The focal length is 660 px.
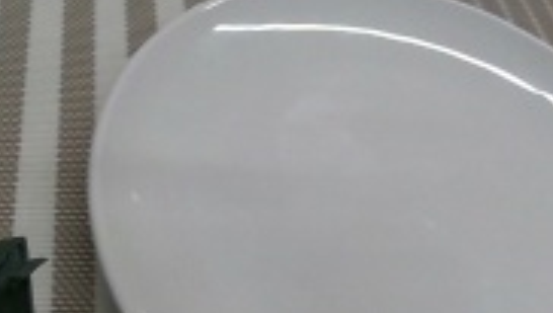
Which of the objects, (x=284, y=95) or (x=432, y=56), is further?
(x=432, y=56)

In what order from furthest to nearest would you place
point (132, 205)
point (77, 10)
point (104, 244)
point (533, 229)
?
point (77, 10) → point (533, 229) → point (132, 205) → point (104, 244)

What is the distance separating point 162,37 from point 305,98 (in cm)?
5.4

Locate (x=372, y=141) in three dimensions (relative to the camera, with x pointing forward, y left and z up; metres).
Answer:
(0.232, -0.033, 0.005)

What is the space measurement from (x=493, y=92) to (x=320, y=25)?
71mm

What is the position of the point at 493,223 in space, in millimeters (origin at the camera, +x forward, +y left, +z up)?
(222, -73, -23)

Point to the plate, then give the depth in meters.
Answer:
[378,247], 0.205 meters

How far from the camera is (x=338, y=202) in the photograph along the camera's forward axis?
0.698 ft

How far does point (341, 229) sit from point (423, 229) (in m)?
0.028

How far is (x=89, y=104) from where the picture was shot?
0.219 meters

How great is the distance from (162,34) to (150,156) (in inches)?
1.74

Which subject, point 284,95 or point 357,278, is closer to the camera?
point 357,278

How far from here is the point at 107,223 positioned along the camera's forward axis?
169 mm

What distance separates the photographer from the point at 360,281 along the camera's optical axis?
19.6cm

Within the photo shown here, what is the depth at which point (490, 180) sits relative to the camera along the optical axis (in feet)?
0.766

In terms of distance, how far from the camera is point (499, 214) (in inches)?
8.82

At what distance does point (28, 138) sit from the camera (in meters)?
0.204

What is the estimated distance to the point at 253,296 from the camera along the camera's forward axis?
184 millimetres
